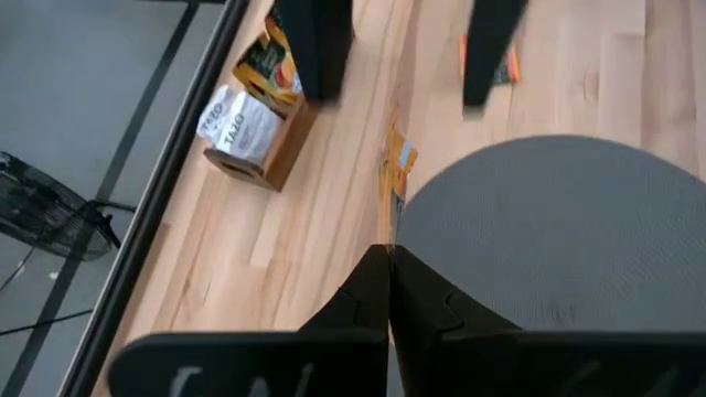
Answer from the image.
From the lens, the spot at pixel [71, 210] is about 112 centimetres away.
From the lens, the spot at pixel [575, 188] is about 37 centimetres away.
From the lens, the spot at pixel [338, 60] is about 9 centimetres away.
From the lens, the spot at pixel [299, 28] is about 8 centimetres away.
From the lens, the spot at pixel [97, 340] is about 39 centimetres away.
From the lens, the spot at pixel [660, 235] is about 34 centimetres away.
